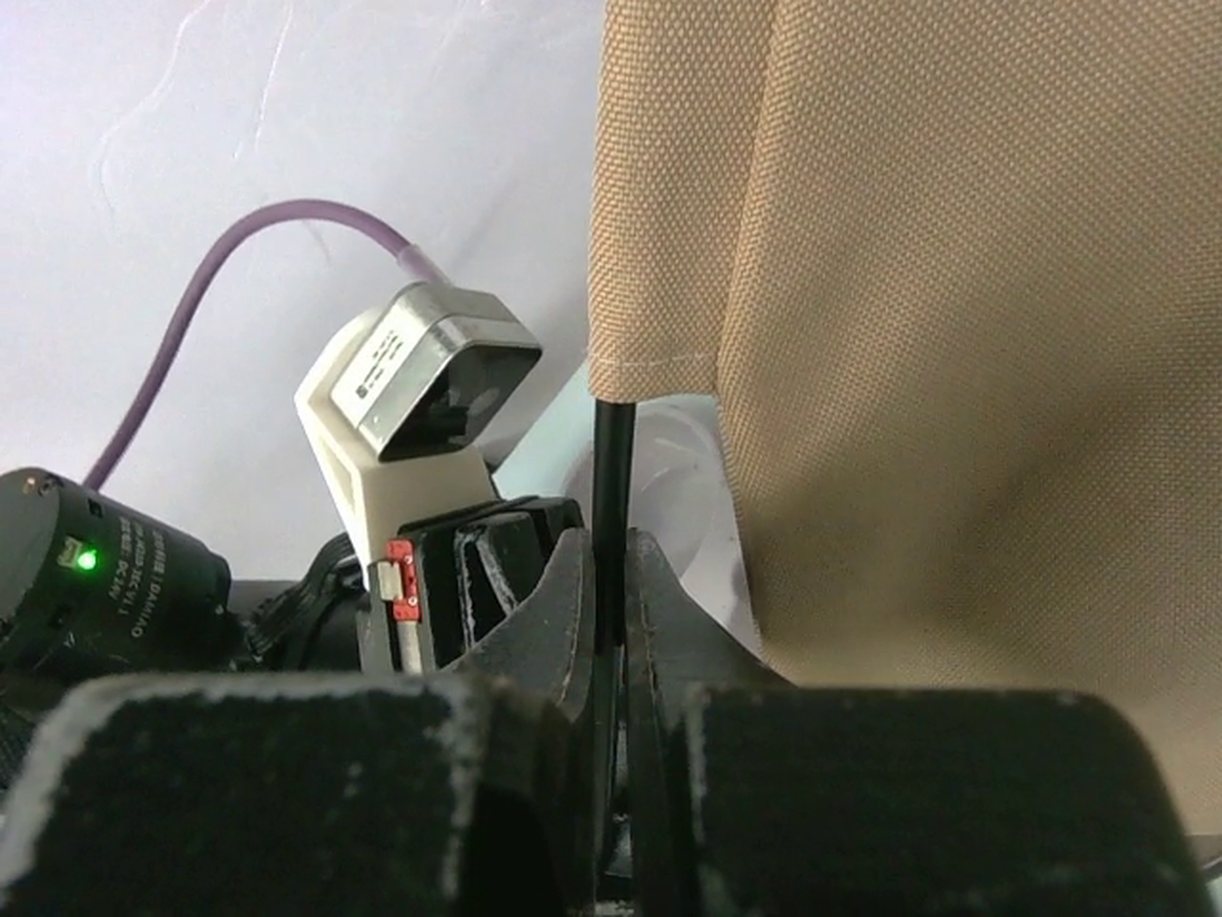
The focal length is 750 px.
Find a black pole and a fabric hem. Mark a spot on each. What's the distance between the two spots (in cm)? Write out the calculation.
Black pole: pixel (611, 470), depth ≈ 12.3 cm
Fabric hem: pixel (659, 373), depth ≈ 11.5 cm
Gap in the image plane ≈ 1.7 cm
Depth gap = 12.3 - 11.5 = 0.8 cm
Straight-line distance = √(gap in the image plane² + depth gap²) = √(1.7² + 0.8²) = 1.9 cm
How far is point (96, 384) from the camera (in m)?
0.531
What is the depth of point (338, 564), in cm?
22.7
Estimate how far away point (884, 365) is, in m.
0.122
